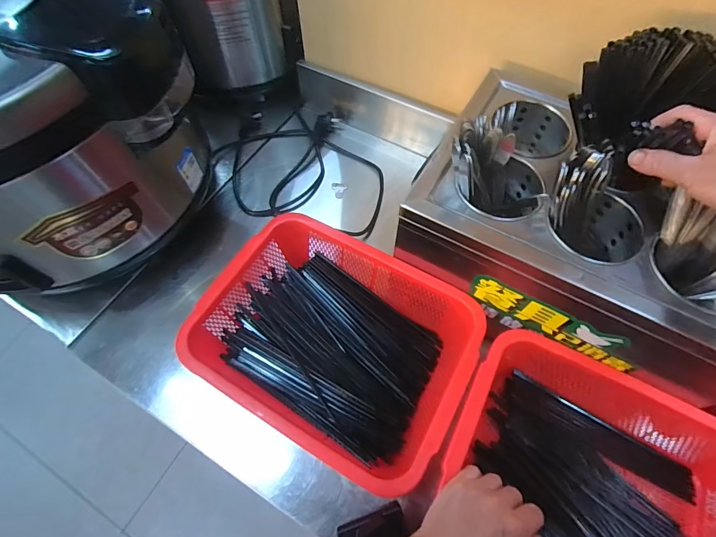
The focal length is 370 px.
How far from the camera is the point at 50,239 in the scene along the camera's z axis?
1.547ft

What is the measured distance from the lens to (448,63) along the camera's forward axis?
59.4 cm

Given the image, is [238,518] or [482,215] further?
[238,518]

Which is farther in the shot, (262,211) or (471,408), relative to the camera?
(262,211)

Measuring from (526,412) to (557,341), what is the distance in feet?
0.36

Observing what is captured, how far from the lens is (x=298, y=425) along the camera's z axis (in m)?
0.45

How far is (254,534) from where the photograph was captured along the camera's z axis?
1.21 m

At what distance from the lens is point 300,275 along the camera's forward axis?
57.6cm

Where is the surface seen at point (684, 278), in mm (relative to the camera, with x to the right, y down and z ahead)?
(367, 11, 419)

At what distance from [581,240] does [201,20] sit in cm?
72.4

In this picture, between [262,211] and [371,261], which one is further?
[262,211]

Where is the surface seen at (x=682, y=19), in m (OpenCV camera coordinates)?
(0.372, -0.285, 0.427)

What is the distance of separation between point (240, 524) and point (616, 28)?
1.51 metres

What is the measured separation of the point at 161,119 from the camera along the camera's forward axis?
458 millimetres

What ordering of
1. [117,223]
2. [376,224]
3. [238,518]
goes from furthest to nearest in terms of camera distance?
1. [238,518]
2. [376,224]
3. [117,223]

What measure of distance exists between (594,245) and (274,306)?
0.43m

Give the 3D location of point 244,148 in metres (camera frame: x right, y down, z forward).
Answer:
(-0.230, -0.244, 0.758)

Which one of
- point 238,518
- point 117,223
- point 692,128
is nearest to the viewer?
point 692,128

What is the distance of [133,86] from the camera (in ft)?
1.41

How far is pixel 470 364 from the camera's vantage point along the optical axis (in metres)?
0.45

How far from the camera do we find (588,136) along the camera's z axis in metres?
0.39

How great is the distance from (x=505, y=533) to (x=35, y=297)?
67.4 centimetres

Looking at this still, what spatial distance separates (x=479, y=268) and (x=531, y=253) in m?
0.06
